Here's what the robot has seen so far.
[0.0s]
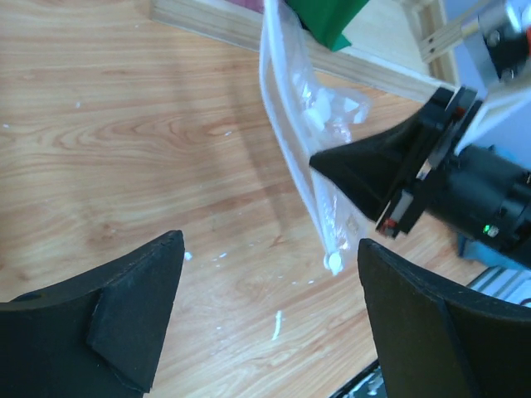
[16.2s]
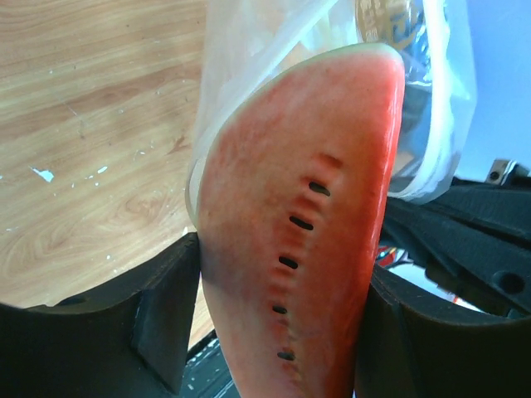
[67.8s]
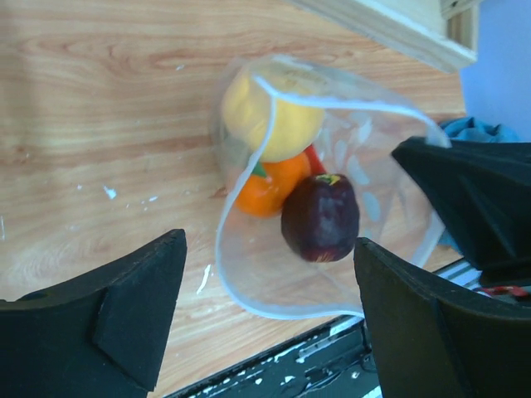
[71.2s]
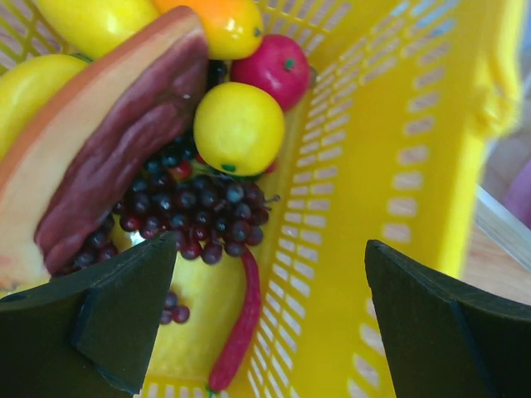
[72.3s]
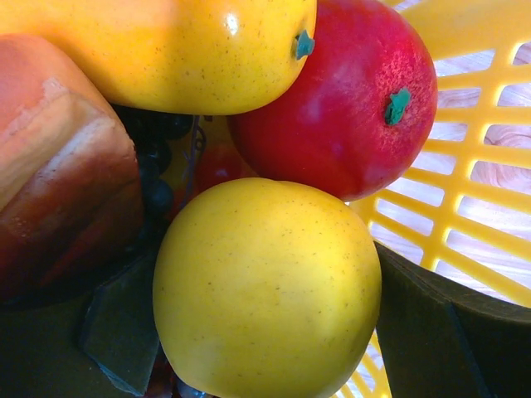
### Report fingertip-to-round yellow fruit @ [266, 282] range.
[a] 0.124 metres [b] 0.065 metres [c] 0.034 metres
b

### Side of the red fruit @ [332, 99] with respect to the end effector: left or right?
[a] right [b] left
a

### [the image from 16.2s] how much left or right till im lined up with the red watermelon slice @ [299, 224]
0.010 metres to the right

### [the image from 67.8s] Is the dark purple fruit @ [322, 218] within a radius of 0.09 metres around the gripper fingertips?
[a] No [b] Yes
a

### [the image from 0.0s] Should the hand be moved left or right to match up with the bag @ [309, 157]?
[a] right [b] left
a

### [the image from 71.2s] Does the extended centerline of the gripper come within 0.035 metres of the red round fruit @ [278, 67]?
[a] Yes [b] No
a

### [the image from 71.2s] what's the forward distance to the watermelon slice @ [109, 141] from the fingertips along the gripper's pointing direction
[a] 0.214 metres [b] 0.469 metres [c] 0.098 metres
c

